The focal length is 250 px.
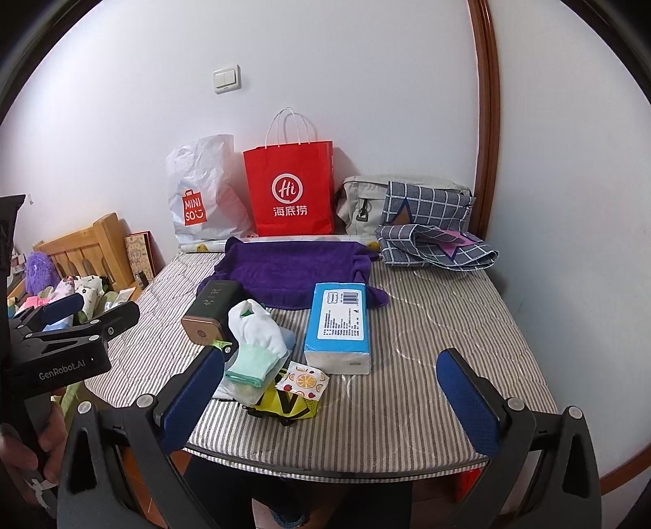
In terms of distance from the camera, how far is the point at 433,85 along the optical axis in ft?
1.779

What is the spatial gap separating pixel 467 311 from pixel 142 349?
0.664 metres

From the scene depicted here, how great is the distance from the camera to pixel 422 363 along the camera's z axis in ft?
1.192

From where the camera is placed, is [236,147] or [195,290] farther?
[236,147]

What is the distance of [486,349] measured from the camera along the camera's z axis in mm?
370

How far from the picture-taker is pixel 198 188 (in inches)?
23.59

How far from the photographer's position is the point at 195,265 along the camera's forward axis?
64.2 centimetres

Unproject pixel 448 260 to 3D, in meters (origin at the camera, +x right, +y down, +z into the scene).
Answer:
(0.261, -0.036, 0.512)

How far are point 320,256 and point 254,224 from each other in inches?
10.97

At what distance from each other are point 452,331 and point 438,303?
7.9cm

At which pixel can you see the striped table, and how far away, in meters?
(428, 366), 0.356 meters

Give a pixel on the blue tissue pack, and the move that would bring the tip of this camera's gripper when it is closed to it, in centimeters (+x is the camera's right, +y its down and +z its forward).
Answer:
[339,326], offset (1.1, 3.5, 23.0)

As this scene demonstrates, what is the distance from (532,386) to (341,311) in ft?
1.193

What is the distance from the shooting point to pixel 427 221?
2.059 feet

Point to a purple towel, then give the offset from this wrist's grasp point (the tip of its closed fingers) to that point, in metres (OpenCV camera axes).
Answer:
[293,264], offset (-0.092, -0.066, 0.480)

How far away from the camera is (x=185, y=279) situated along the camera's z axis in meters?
0.589

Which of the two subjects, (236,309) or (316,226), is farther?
(316,226)

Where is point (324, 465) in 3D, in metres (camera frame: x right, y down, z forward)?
(-0.008, 0.230, 0.243)

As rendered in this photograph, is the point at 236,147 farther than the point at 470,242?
Yes

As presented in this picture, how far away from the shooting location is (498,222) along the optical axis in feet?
2.124
